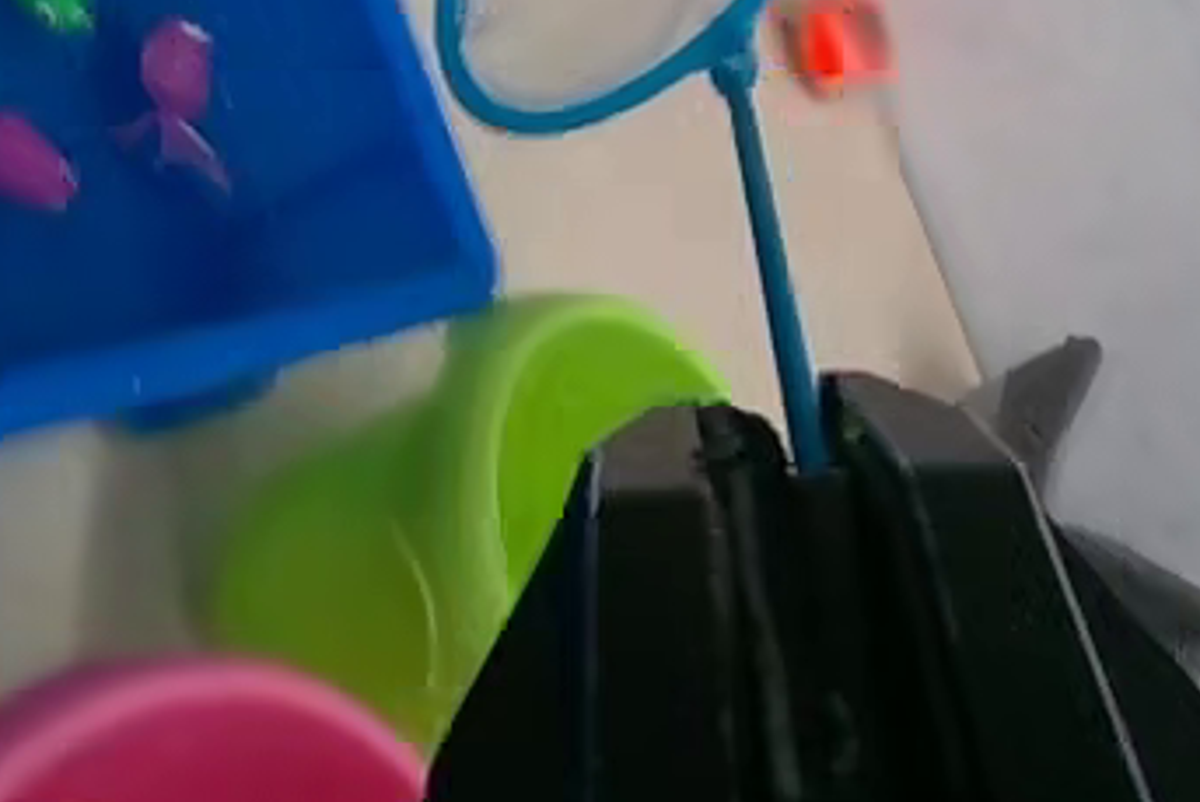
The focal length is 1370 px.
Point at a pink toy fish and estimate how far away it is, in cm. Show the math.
Location: (173, 61)
Endpoints: (172, 162), (211, 39)
Size in pixels = √((211 − 172)² + (162 − 39)²) = 129 px
Real size ≈ 2.8 cm
Depth = focal length × real size ÷ size in pixels = 1370 × 2.8 ÷ 129 = 29.7 cm
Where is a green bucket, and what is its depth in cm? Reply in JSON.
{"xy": [432, 523], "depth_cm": 24.5}
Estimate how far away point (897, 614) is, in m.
0.067
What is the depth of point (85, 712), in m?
0.168
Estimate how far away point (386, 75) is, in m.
0.283
